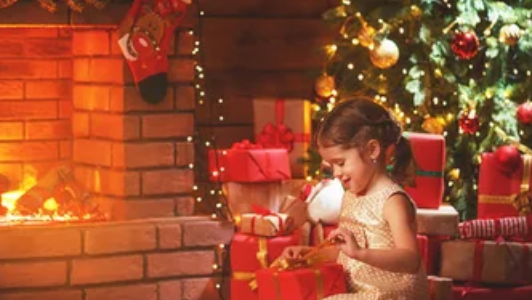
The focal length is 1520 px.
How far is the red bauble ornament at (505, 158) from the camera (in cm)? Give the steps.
Opposite edges: (507, 144), (507, 176)
True span ≈ 13.0 cm
Apparent span = 176 - 144 = 32 px
Depth = focal length · true span / apparent span = 1520 · 13.0 / 32 = 617.5 cm
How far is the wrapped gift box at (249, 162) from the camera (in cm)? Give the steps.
Opposite edges: (208, 161), (290, 162)
True span ≈ 34.0 cm
Apparent span = √((290 - 208)² + (162 - 161)²) = 82 px
Depth = focal length · true span / apparent span = 1520 · 34.0 / 82 = 630.2 cm
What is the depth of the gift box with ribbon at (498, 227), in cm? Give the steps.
Opposite edges: (458, 230), (529, 227)
True span ≈ 27.9 cm
Apparent span = √((529 - 458)² + (230 - 227)²) = 71 px
Depth = focal length · true span / apparent span = 1520 · 27.9 / 71 = 597.3 cm
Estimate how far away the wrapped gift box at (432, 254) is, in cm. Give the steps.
Opposite edges: (430, 235), (430, 275)
True span ≈ 15.7 cm
Apparent span = 275 - 235 = 40 px
Depth = focal length · true span / apparent span = 1520 · 15.7 / 40 = 596.6 cm
